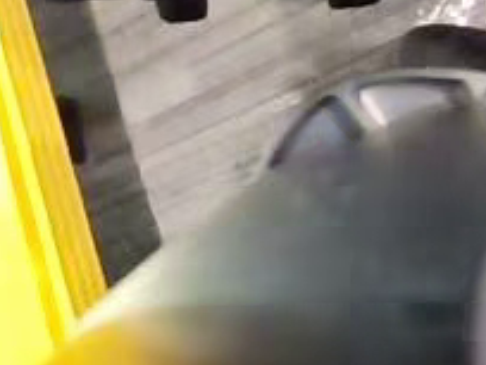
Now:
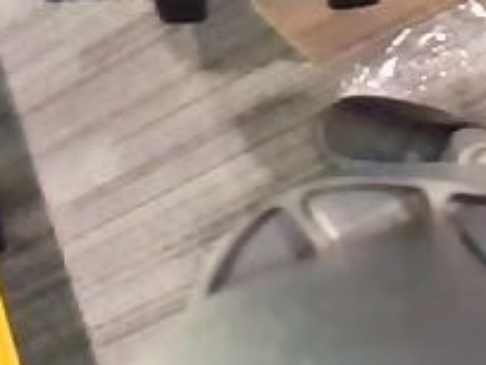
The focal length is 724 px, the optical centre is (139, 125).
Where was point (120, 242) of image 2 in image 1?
[192, 159]
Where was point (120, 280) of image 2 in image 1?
[192, 194]
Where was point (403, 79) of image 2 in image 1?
[485, 8]
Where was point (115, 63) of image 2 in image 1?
out of view
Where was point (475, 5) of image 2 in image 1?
out of view
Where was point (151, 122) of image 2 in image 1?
[227, 46]
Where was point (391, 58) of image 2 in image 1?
out of view
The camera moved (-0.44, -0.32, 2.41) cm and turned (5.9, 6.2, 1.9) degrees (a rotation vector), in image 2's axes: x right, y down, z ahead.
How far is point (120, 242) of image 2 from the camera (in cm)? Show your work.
In image 1: (192, 159)
Lens distortion: small
Without the rotation = (192, 159) rotated by (-5.9, -6.2, -1.9) degrees = (116, 234)
Disparity in y = 234 − 242 = -8 px, too small to triangulate
Depth by eye ≈ 64.2 cm
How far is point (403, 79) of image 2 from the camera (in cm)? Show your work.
In image 1: (485, 8)
Lens distortion: small
Without the rotation = (485, 8) rotated by (-5.9, -6.2, -1.9) degrees = (387, 77)
Disparity in x = 387 − 403 = -16 px
Pixels from centre = 387 − 139 = 248 px
Depth = (focal length × move right − pixels from centre × move ahead) / disparity = (724 × (-0.44) − 248 × 2.41) / (-16) = (-318.56 − 597.68) / (-16) = -916.24 / (-16) = 57.3 cm
